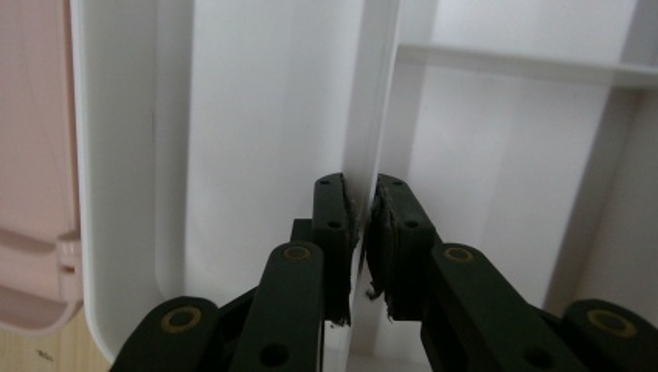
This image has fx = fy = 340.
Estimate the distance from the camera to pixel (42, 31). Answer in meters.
0.214 m

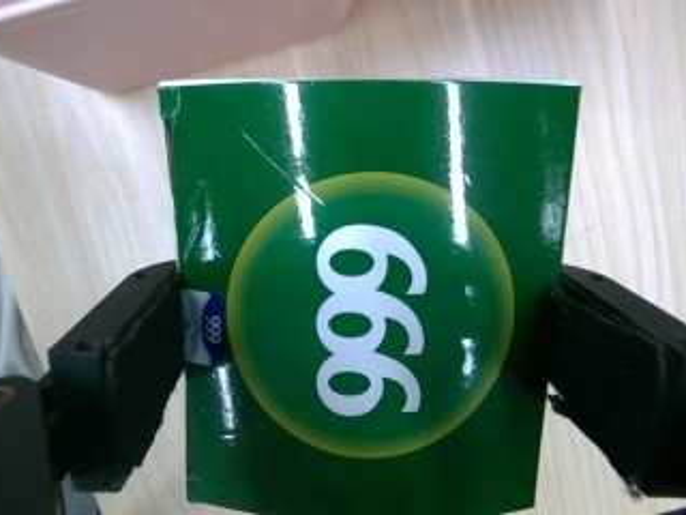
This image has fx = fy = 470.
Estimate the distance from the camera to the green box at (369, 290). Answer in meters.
0.075 m

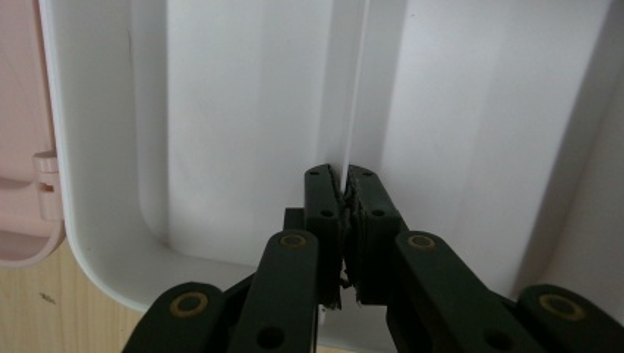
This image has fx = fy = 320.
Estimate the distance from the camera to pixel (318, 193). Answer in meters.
0.095 m

